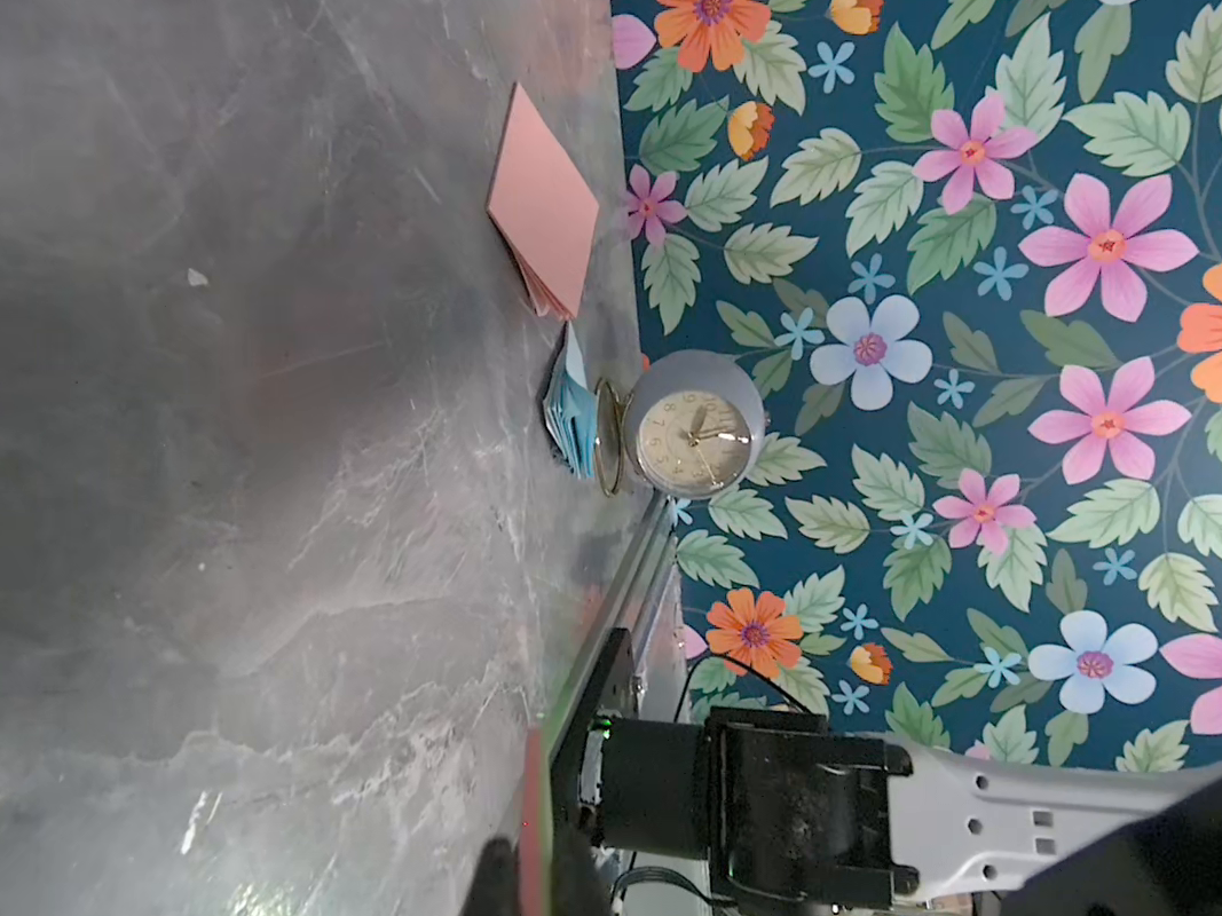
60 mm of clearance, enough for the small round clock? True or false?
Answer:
False.
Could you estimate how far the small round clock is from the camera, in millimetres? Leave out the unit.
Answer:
474
